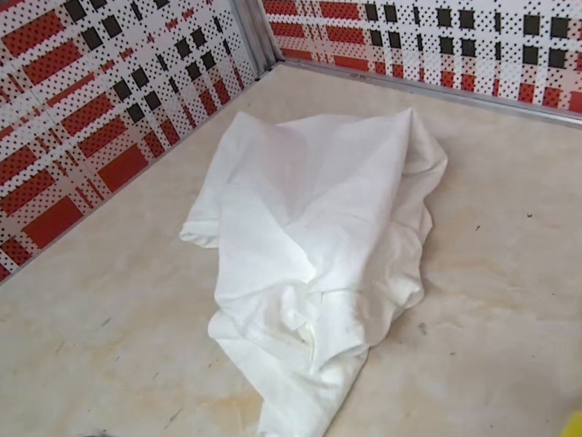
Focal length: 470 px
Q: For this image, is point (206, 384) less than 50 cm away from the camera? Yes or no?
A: yes
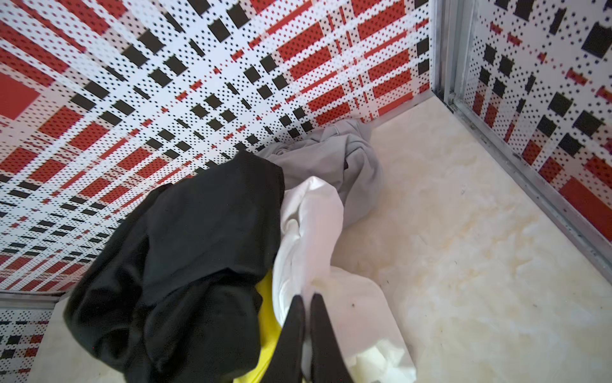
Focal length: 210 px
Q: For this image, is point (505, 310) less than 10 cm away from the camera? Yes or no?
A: no
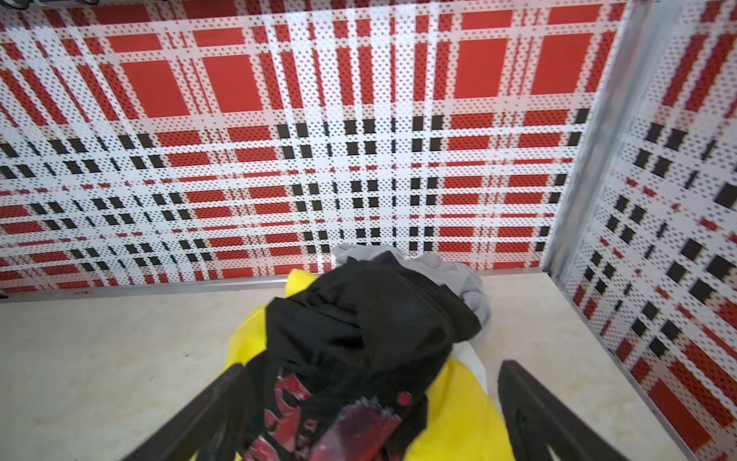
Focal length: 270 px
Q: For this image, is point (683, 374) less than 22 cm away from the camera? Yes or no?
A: no
